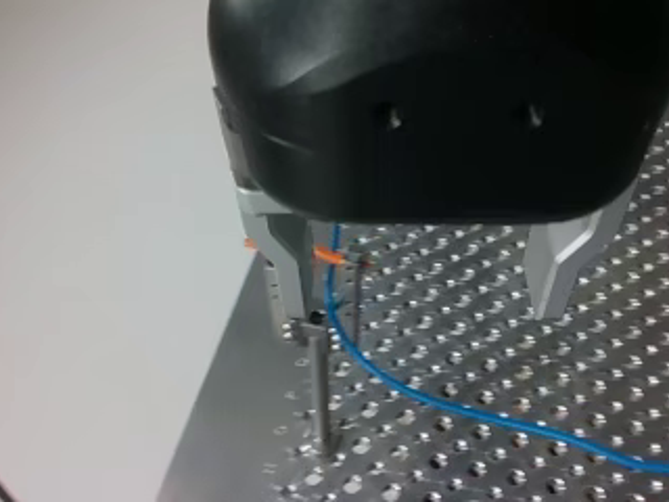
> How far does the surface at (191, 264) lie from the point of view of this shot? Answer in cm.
40 centimeters, roughly.
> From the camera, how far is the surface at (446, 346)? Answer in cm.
Roughly 36 centimeters from the viewpoint.
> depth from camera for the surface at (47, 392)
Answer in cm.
Depth: 35 centimeters.
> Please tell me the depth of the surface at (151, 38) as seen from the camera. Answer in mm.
556 millimeters or so.
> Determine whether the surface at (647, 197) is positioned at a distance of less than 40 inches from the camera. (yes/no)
Yes
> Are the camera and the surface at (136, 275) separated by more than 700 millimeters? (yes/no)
No
